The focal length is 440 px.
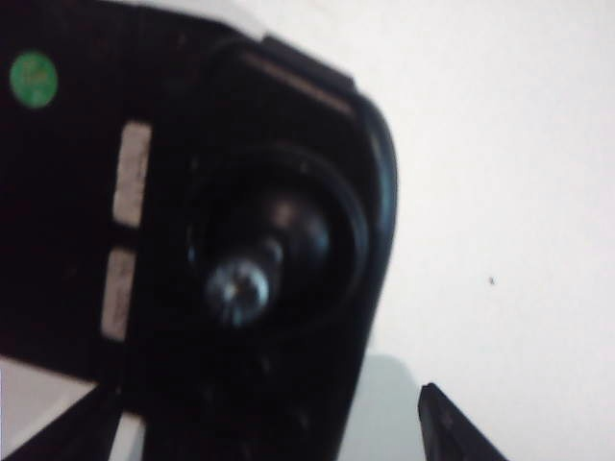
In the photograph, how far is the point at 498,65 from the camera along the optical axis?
0.323 ft

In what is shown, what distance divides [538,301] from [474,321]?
16 millimetres

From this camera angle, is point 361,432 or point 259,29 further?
point 361,432

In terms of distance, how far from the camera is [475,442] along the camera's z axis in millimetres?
78

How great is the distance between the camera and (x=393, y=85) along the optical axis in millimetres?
103

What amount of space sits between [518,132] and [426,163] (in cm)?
2.2

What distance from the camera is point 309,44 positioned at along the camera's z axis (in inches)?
4.06

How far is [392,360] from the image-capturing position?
0.12 meters

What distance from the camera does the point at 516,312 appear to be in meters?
0.11

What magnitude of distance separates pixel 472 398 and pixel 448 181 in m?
0.06

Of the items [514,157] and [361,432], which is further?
[361,432]

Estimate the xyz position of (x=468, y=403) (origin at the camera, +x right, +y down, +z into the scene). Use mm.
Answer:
(43, 48, 121)

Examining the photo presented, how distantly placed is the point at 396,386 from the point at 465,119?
2.90 inches

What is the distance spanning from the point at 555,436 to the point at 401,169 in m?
0.09

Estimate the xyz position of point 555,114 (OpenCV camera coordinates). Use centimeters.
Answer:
(5.5, -2.6, 9.9)

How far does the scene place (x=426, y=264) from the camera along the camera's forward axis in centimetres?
11.3

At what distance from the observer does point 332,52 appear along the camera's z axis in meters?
0.10

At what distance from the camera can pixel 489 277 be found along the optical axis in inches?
4.37

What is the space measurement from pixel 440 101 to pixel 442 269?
0.136ft

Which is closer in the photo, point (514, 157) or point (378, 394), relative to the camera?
point (514, 157)

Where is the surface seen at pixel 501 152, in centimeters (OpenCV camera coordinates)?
(4.4, -1.8, 10.3)
